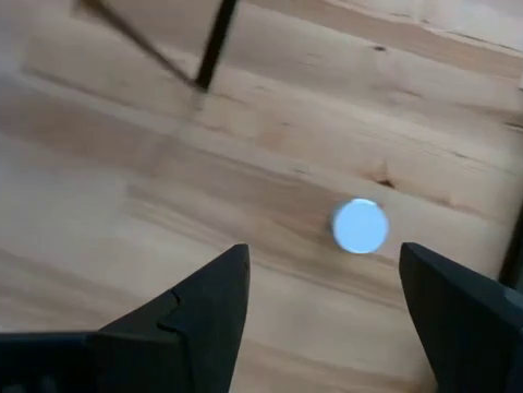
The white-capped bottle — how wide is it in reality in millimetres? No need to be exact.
30 millimetres
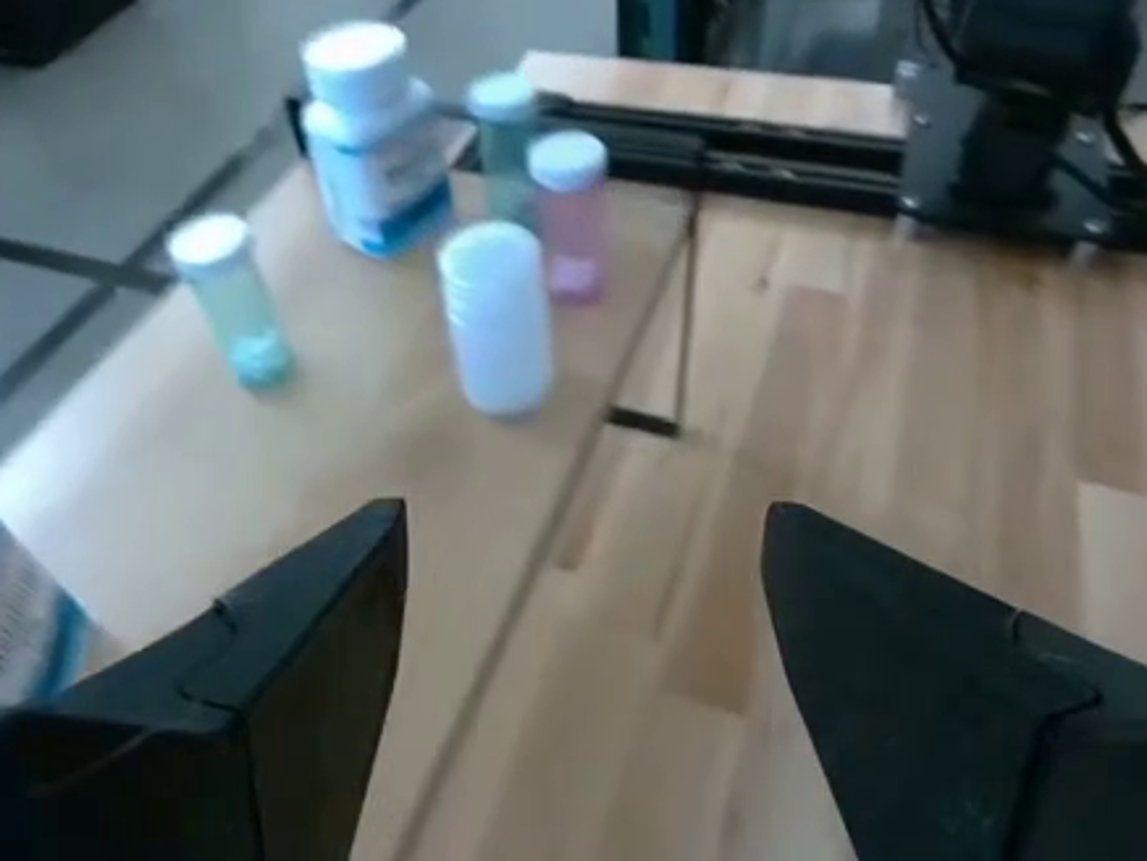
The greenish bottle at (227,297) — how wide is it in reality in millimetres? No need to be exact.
23 millimetres
